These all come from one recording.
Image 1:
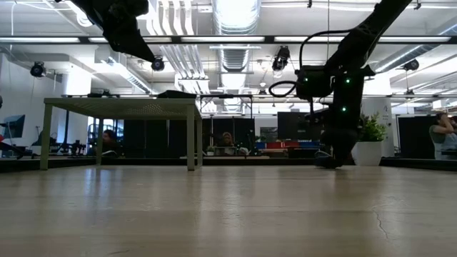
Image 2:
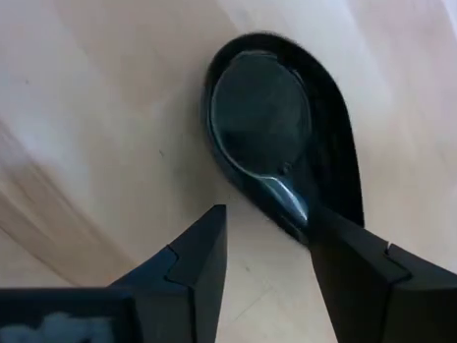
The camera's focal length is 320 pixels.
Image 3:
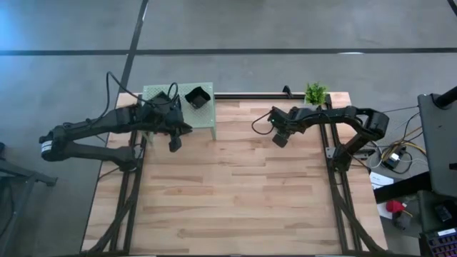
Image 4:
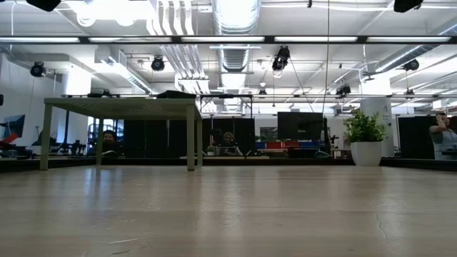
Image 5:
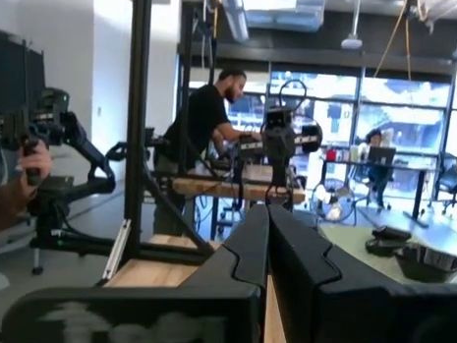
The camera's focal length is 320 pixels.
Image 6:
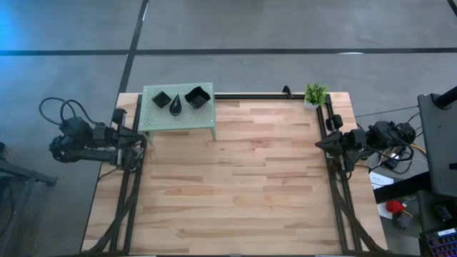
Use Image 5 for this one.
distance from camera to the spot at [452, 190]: 4547 mm
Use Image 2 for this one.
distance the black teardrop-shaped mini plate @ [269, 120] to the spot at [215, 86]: 21 mm
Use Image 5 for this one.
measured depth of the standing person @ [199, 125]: 2263 mm
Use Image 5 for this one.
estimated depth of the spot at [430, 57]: 4472 mm
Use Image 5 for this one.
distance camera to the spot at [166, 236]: 1025 mm
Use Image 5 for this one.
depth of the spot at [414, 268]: 482 mm
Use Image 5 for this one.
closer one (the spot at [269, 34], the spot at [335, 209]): The spot at [335, 209]
